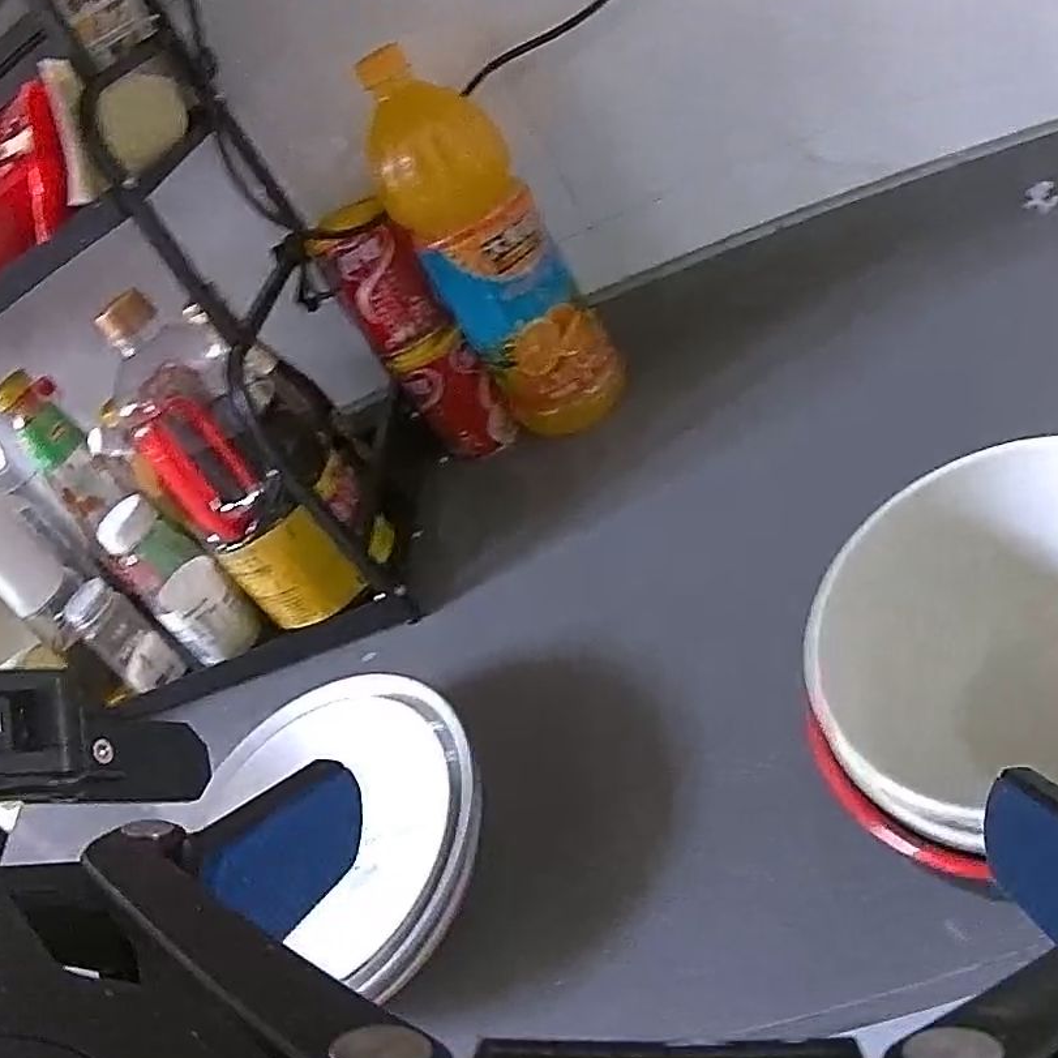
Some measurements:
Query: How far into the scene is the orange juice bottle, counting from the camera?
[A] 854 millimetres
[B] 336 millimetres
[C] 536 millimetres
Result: C
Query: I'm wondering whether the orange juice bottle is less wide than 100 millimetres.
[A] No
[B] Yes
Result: B
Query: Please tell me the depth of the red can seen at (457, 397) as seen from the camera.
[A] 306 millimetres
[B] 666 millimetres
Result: B
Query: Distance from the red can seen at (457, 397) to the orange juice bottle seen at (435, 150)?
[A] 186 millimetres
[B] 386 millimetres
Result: A
